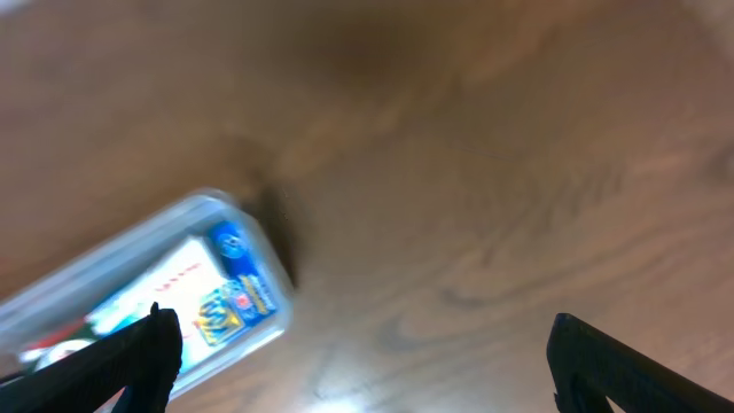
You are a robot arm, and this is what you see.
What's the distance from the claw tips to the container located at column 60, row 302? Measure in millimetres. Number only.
380

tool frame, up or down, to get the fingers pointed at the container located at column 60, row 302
down

